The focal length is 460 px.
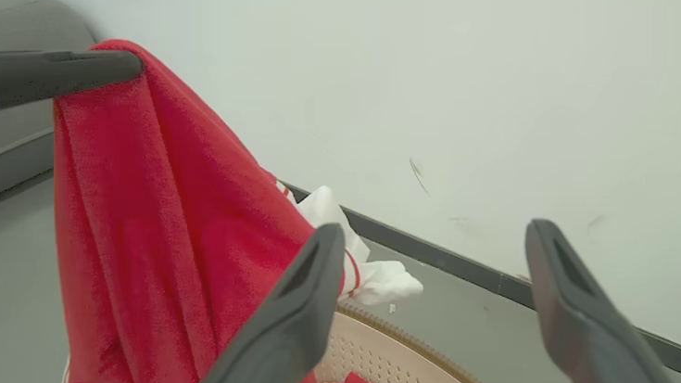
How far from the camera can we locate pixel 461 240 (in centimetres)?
64.0

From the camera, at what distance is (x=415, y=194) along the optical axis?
658 millimetres

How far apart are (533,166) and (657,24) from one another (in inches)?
7.52

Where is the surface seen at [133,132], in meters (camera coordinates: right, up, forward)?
(-0.074, 0.021, 0.182)

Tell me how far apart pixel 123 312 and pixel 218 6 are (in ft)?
2.106

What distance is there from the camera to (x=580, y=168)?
1.571ft

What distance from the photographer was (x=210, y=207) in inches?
7.60

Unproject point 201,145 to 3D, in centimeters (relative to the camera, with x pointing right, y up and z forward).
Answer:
(-5.1, 1.7, 18.4)

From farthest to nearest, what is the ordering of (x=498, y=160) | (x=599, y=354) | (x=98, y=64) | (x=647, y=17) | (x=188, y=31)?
(x=188, y=31) > (x=498, y=160) > (x=647, y=17) > (x=98, y=64) > (x=599, y=354)

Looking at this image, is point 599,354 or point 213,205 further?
point 213,205

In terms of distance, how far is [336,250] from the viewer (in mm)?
104

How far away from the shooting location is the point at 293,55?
0.686 metres

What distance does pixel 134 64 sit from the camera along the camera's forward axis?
177mm

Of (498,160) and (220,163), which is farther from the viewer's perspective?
(498,160)

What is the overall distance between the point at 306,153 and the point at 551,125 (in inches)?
15.97

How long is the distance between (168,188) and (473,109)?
0.423m

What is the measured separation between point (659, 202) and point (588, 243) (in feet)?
0.316

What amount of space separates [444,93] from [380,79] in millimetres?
94

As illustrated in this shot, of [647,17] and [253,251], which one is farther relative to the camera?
[647,17]

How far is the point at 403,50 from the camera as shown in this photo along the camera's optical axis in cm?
56.2

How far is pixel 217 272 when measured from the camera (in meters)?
0.195

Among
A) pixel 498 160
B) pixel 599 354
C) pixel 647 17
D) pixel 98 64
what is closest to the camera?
pixel 599 354

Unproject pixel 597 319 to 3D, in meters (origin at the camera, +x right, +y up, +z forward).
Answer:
(0.042, -0.021, 0.070)
